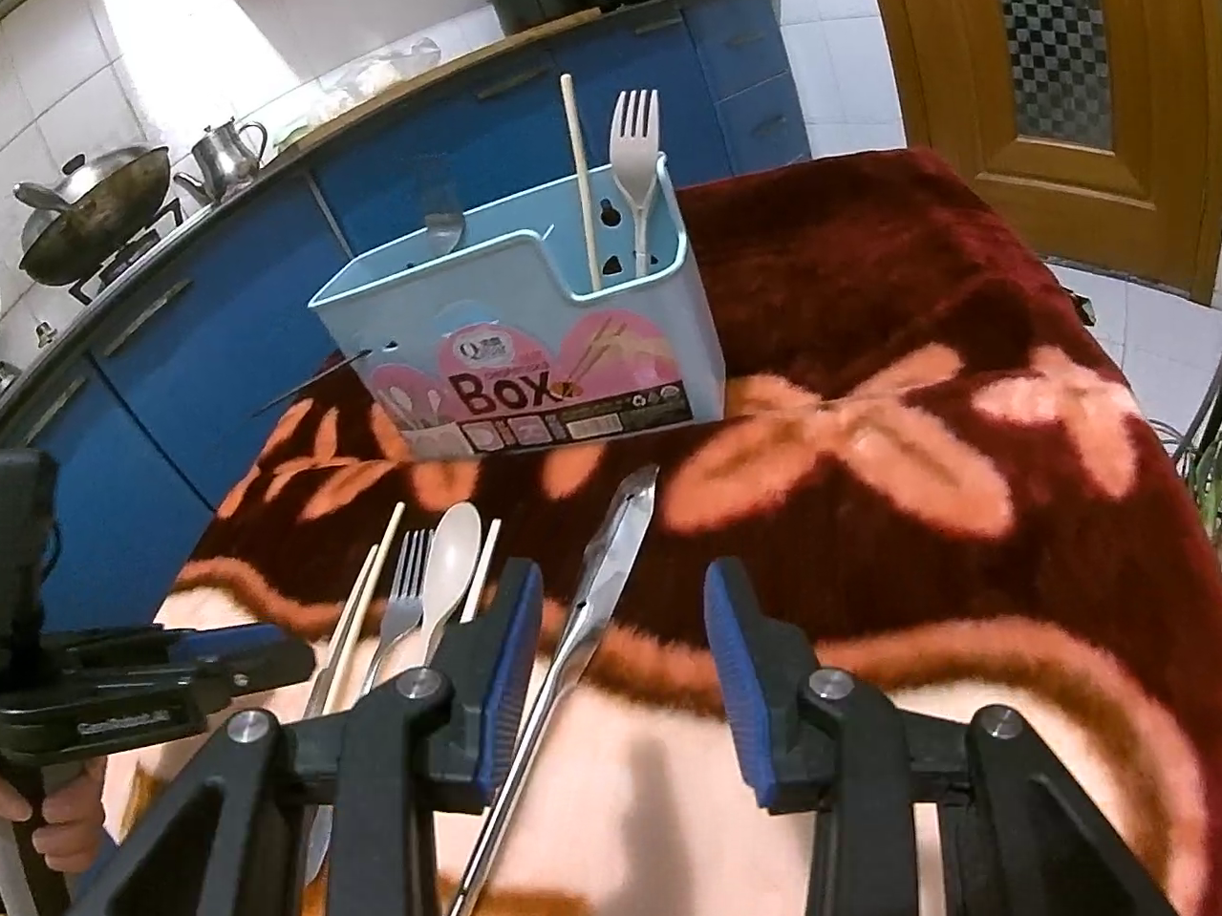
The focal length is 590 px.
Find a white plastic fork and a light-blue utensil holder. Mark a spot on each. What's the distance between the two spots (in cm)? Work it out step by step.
White plastic fork: at (636, 117), depth: about 24.2 cm
Light-blue utensil holder: at (493, 346), depth: about 25.8 cm
Difference in the image plane: about 12.3 cm
Depth difference = 25.8 - 24.2 = 1.6 cm
Total distance = sqrt(difference in the image plane^2 + depth difference^2) = sqrt(12.3^2 + 1.6^2) = 12.4 cm
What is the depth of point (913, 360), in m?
0.268
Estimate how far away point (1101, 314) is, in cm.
97.7
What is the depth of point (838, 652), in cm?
16.5
